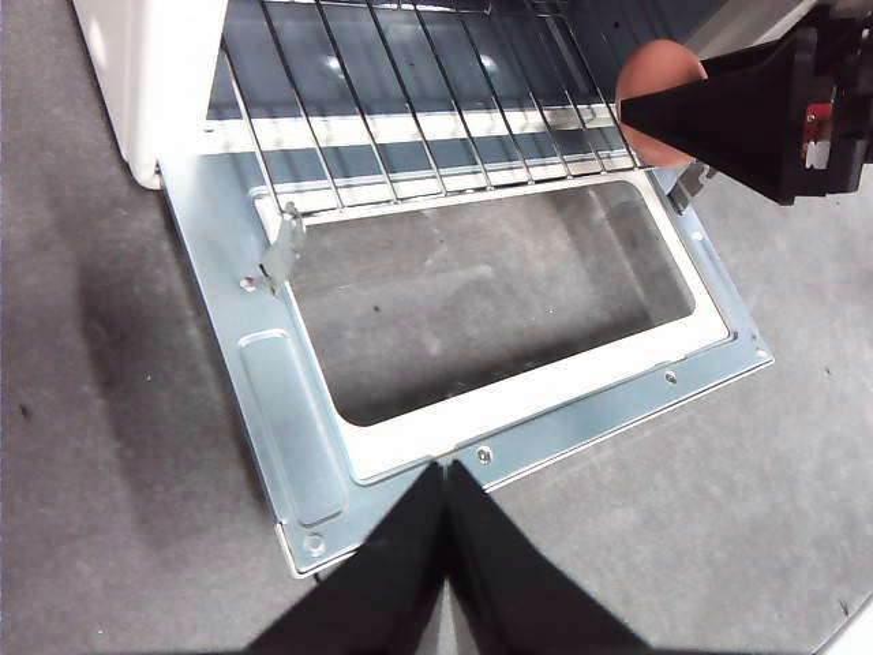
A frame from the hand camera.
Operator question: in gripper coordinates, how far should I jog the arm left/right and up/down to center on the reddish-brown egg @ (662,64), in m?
Right: 0.098 m and up: 0.084 m.
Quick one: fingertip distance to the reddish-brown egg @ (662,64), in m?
0.244 m.
